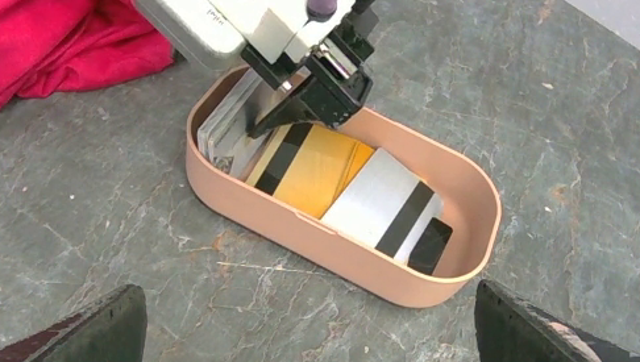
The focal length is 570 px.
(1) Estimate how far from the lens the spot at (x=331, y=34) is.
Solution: 232 mm.
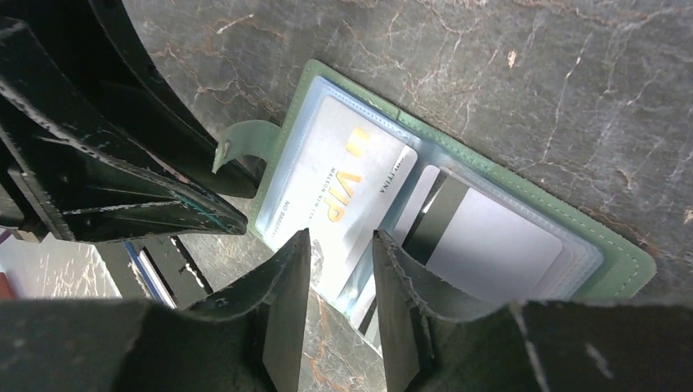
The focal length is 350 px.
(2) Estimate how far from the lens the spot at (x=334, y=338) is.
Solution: 192 mm.
